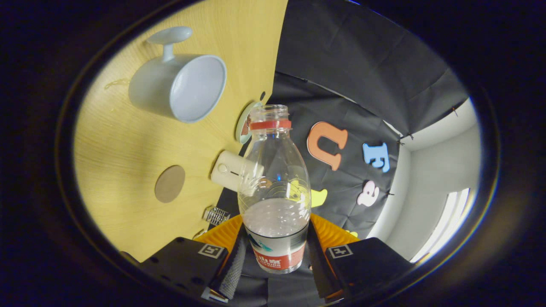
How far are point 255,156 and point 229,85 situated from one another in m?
0.349

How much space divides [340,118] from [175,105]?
1078 mm

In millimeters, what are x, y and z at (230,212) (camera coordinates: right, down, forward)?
(-279, 373, 756)

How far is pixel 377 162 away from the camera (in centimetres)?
102.3

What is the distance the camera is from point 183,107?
92 millimetres

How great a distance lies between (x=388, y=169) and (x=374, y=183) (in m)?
0.282

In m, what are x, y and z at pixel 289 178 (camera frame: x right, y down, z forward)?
(0.009, 0.015, 0.095)

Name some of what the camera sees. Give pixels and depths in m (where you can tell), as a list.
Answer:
- wooden table [123, 140]
- clear plastic bottle [274, 183]
- window [452, 213]
- round brown coaster [169, 183]: 0.265 m
- small round rimmed disc [244, 124]
- white cup [179, 87]: 0.073 m

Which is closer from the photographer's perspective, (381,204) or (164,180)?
(164,180)

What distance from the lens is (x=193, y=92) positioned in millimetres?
92

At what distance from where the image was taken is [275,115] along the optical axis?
3.78 inches

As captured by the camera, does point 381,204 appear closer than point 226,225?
No

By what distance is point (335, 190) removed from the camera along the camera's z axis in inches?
35.96

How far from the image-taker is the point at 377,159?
1024 mm

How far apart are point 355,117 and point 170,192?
1243mm

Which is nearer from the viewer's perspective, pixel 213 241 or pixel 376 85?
pixel 213 241

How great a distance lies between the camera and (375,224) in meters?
1.105

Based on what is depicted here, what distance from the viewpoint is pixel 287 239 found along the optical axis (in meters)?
0.093
